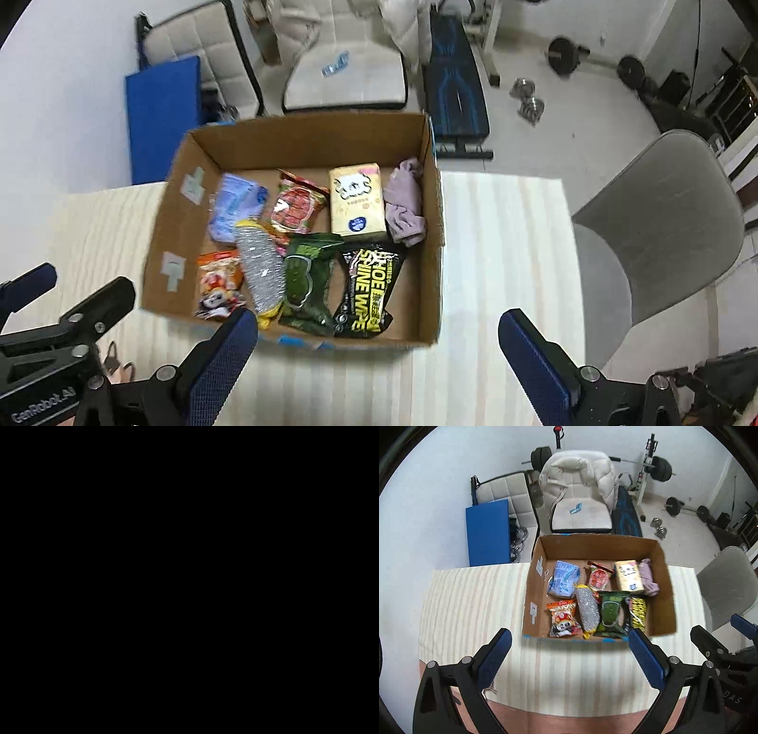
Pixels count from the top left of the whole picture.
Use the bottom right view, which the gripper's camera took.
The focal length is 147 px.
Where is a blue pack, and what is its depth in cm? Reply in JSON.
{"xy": [563, 582], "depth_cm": 37.0}
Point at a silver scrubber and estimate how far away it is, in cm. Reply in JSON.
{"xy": [587, 611], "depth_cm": 33.1}
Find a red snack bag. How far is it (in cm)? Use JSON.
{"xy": [598, 579], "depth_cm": 37.8}
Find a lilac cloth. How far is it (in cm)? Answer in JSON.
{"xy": [649, 580], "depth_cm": 35.0}
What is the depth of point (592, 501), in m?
1.00
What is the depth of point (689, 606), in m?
0.36
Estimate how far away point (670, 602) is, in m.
0.28
